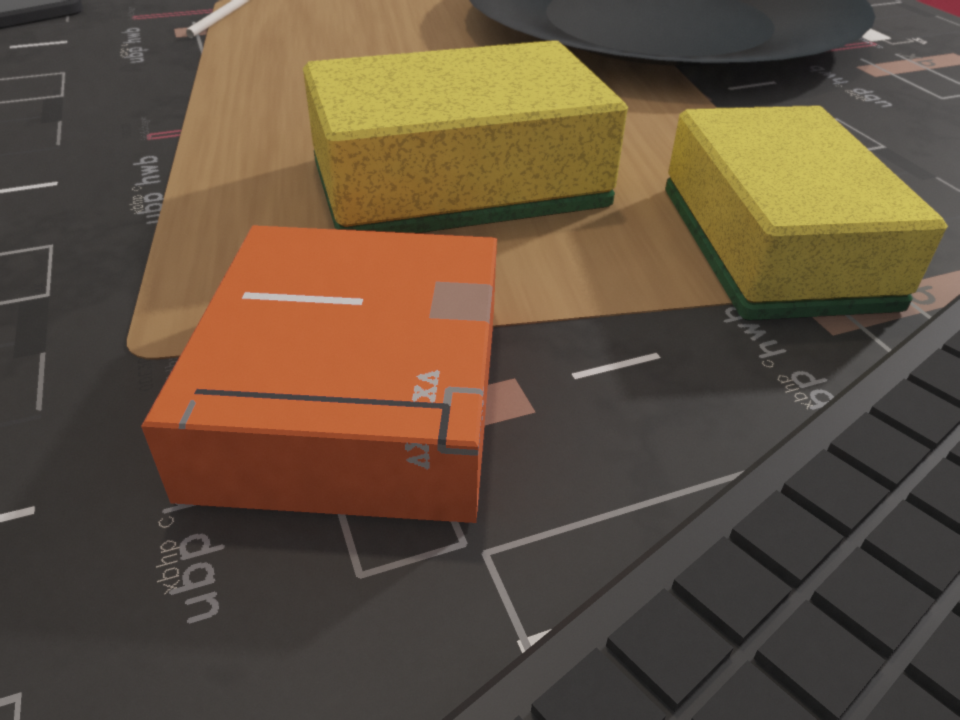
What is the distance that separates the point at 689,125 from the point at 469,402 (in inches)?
6.22

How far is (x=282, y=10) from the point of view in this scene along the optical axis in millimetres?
462

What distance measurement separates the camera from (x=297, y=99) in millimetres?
362

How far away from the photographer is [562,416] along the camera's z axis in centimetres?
20.7

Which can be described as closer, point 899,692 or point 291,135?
point 899,692

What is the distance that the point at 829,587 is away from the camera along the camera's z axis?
14.9 centimetres

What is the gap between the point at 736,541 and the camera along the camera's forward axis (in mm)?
160

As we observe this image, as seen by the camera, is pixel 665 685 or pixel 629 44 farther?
pixel 629 44

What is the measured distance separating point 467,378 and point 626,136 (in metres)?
0.20

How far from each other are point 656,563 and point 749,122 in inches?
7.12

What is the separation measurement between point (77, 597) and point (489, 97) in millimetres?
196

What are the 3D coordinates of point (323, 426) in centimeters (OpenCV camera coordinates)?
(-3.3, 1.4, 16.4)

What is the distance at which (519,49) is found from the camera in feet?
0.99

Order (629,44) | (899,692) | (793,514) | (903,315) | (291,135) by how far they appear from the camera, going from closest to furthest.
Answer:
(899,692) → (793,514) → (903,315) → (291,135) → (629,44)

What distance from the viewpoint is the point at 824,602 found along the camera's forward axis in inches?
5.82

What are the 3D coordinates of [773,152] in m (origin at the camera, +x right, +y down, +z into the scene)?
(0.097, -0.068, 0.254)

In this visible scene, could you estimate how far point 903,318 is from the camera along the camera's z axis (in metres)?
0.24
